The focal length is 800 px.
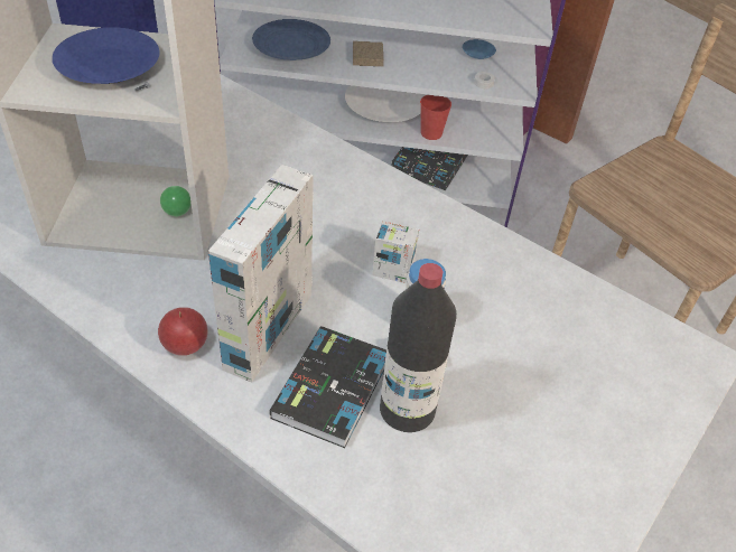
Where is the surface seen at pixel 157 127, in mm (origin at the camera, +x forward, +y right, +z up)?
(1696, -445, 315)

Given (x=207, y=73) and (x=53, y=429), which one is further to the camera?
(x=53, y=429)

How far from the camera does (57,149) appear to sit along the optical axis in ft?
4.750

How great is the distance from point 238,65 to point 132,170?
2.207 ft

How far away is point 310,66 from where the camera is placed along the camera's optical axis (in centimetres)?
215.7

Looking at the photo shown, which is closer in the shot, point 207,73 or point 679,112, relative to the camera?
point 207,73

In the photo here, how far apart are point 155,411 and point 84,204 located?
0.719 meters

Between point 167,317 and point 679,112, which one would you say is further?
point 679,112

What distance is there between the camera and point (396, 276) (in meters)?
1.422

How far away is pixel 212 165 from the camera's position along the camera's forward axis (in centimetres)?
143.2

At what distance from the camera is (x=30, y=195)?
1353 millimetres

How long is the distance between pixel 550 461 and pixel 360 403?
30.0 centimetres

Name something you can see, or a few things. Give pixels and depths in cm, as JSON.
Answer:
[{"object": "box", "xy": [263, 271], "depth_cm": 114.7}, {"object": "book", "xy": [329, 386], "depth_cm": 123.8}, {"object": "bottle", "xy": [417, 352], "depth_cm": 107.3}, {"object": "plate", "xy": [105, 55], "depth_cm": 131.3}]

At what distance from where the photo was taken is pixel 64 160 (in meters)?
1.483

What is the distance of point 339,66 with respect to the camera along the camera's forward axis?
7.107 ft

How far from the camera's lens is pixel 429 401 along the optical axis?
46.00 inches

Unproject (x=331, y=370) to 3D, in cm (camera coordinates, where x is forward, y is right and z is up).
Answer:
(126.0, -5.8, -14.9)

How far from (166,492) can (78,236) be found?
2.405 feet
